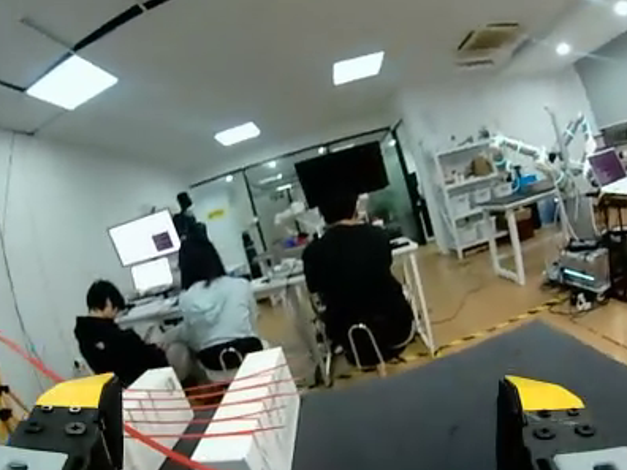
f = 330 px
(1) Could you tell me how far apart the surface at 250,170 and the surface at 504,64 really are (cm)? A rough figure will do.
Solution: 437cm.
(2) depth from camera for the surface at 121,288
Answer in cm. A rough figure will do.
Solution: 339cm.
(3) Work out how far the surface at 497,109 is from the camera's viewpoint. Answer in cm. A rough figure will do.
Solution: 433cm.
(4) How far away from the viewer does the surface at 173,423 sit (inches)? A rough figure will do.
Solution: 19in.
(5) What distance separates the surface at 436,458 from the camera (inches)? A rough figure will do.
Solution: 12in.
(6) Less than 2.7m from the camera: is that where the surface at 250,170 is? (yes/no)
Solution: No.
